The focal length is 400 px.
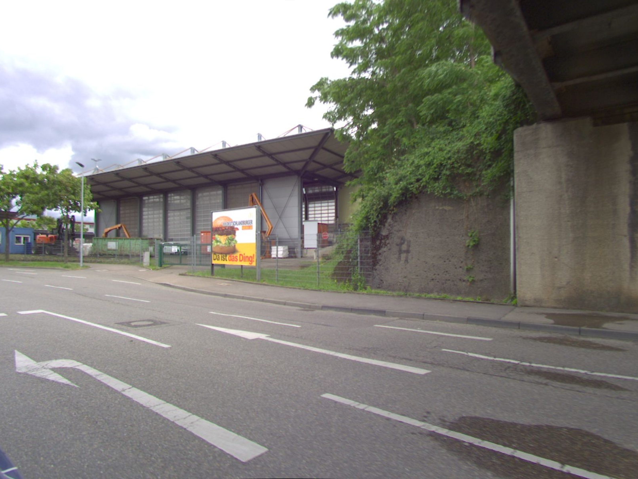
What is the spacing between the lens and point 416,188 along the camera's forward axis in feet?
41.5

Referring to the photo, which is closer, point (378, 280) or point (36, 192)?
point (378, 280)

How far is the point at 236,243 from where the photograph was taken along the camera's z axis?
18579 millimetres

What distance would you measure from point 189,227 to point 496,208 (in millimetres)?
40745

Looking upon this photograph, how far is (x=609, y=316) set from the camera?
29.6 ft

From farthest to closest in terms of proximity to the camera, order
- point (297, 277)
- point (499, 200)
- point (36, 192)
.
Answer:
point (36, 192), point (297, 277), point (499, 200)

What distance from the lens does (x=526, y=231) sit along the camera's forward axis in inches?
401

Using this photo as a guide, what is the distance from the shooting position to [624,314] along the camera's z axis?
8.56 m

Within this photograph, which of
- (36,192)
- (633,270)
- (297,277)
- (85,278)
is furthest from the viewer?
(36,192)

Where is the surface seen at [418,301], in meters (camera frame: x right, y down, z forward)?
(2.65, 1.60, 10.84)

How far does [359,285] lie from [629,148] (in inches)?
314

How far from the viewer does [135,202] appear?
51782 mm

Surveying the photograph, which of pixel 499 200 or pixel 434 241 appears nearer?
pixel 499 200

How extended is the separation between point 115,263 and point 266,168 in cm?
1596

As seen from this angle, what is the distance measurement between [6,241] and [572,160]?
5292 centimetres

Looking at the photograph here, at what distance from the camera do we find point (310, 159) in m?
34.6

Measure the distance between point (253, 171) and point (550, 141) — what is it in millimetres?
31982

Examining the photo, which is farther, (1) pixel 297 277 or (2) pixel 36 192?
(2) pixel 36 192

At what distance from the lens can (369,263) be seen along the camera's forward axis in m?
13.9

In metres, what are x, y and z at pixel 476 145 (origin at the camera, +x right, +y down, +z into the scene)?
(4.51, -2.63, 11.79)

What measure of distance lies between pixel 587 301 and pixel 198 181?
40.3m

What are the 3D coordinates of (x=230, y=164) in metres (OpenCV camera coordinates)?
(-8.35, -6.88, 37.08)

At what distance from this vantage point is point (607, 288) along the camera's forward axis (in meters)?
9.29
